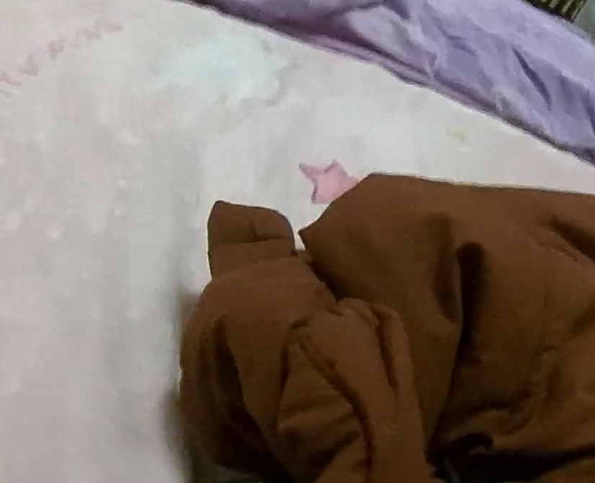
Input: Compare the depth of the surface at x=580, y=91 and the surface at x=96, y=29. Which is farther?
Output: the surface at x=580, y=91
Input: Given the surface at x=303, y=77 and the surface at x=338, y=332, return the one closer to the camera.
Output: the surface at x=338, y=332
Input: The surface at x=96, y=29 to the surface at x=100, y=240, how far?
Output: about 23.8 centimeters
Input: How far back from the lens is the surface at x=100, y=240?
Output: about 22.9 centimeters
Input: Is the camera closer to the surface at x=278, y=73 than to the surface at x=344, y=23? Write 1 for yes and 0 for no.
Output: 1
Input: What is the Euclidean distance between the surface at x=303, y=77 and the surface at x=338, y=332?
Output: about 35.5 centimeters
